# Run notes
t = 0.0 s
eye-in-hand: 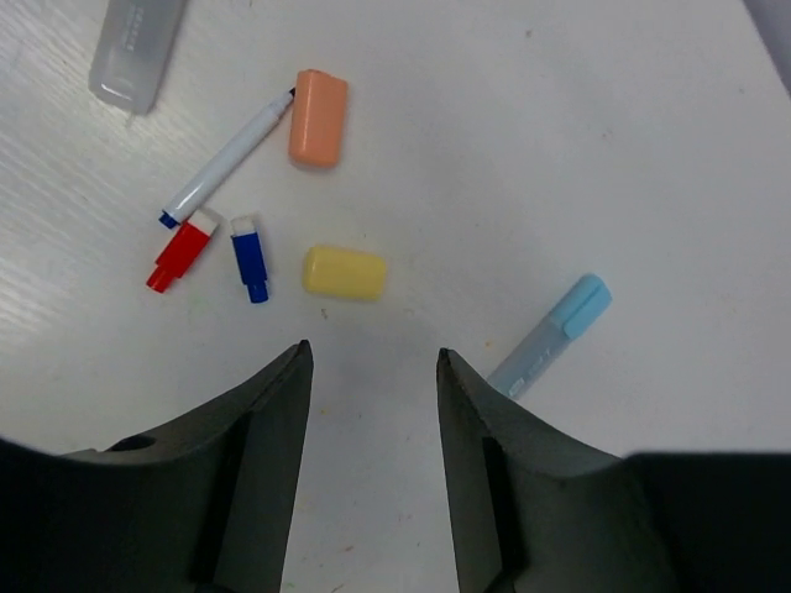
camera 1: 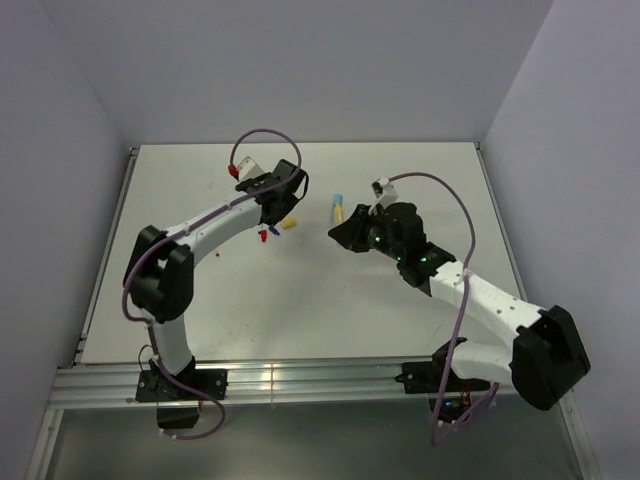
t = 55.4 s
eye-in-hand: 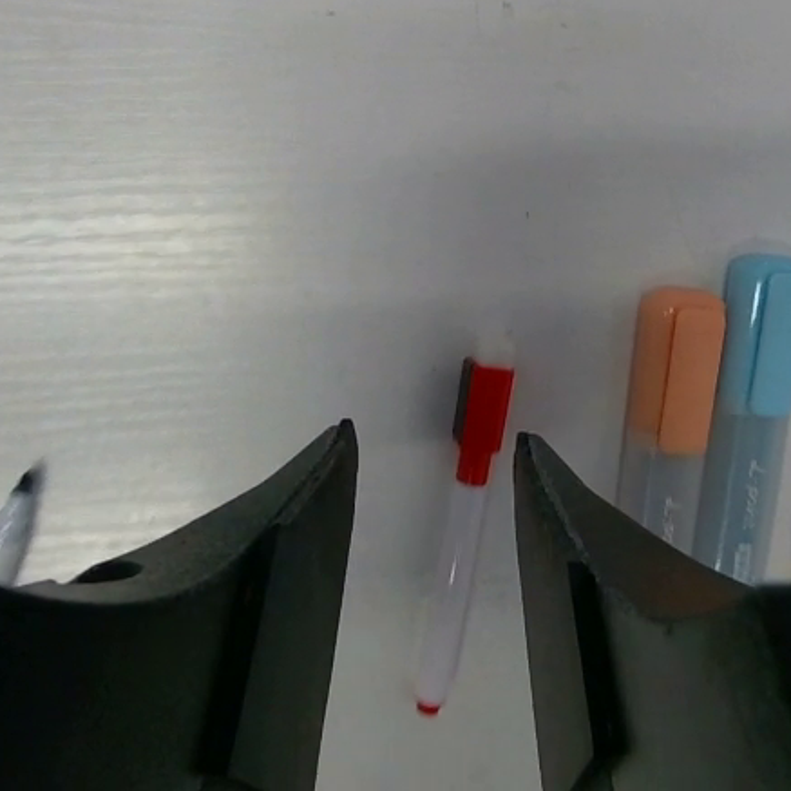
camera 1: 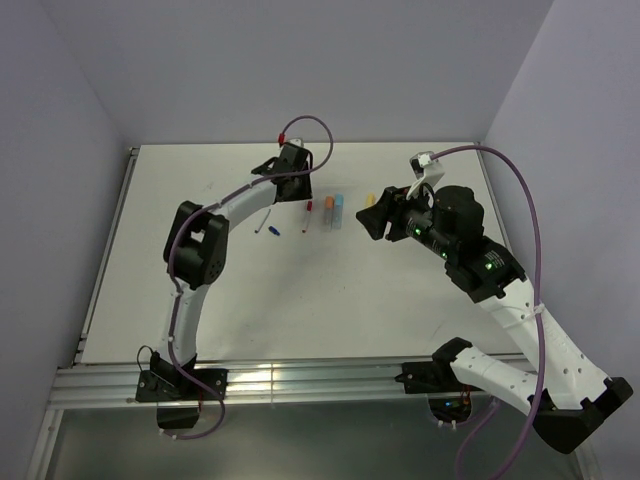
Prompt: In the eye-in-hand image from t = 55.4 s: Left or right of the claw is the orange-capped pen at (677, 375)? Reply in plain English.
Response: Horizontally, the orange-capped pen at (677, 375) is offset from the gripper to the right.

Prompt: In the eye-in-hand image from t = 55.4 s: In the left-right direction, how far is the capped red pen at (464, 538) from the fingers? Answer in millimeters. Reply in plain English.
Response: For the fingers to line up with the capped red pen at (464, 538), the hand should shift 6 mm to the right.

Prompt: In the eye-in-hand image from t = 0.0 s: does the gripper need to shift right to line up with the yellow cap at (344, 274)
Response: no

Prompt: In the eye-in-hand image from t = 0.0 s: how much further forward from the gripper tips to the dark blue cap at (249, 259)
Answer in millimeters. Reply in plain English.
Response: For the fingertips to be even with the dark blue cap at (249, 259), the arm must advance 76 mm.

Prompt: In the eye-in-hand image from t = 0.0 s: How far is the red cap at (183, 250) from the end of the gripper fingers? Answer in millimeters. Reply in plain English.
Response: The distance from the fingertips to the red cap at (183, 250) is 117 mm.

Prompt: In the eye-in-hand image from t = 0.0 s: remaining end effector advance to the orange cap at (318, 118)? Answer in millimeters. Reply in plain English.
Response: The forward offset of the orange cap at (318, 118) from the gripper's fingertips along the approach axis is 122 mm.

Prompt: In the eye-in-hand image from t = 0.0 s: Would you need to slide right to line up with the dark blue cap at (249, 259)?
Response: no

